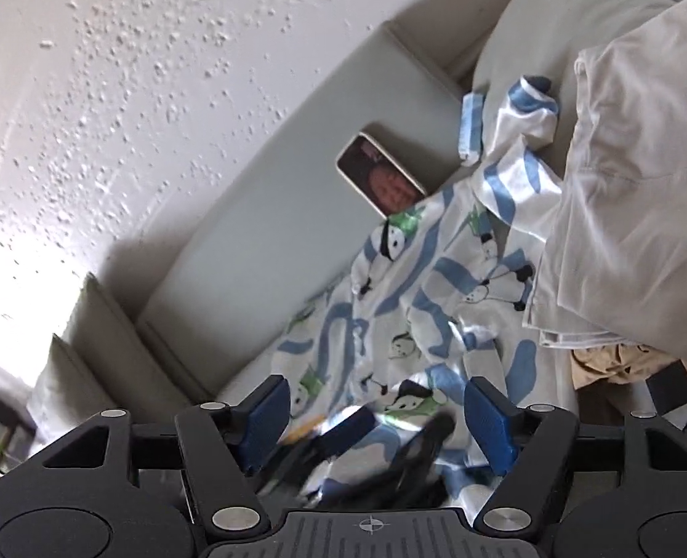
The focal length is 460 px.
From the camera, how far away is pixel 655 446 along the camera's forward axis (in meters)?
0.07

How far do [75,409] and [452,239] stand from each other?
1054mm

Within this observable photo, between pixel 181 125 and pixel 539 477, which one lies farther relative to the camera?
pixel 181 125

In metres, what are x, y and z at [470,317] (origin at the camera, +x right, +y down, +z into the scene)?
(0.125, 0.037, 0.444)

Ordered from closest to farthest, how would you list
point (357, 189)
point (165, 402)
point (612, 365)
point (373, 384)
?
1. point (612, 365)
2. point (373, 384)
3. point (357, 189)
4. point (165, 402)

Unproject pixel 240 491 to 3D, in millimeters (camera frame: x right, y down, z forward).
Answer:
(-17, 33, 66)

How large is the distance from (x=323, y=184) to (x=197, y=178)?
317 millimetres

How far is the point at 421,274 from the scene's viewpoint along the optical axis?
0.57 meters

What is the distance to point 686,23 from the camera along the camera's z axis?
21.5cm

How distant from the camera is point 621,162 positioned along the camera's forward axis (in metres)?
0.25

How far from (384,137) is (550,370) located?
0.51m

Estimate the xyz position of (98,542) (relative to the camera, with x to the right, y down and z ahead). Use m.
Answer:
(-0.034, 0.035, 0.049)

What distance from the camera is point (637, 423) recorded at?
77 mm

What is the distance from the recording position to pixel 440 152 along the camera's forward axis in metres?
0.69

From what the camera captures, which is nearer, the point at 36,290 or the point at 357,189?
the point at 357,189

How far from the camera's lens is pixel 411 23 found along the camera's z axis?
0.71m

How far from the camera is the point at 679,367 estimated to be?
8.66 inches

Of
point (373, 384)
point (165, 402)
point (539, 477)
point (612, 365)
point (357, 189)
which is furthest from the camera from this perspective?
point (165, 402)

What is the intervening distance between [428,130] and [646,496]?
68.9 cm

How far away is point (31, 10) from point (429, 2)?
80.3cm

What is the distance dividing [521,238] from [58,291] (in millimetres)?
1267

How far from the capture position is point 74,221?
1025 millimetres

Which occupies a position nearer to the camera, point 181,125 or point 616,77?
point 616,77
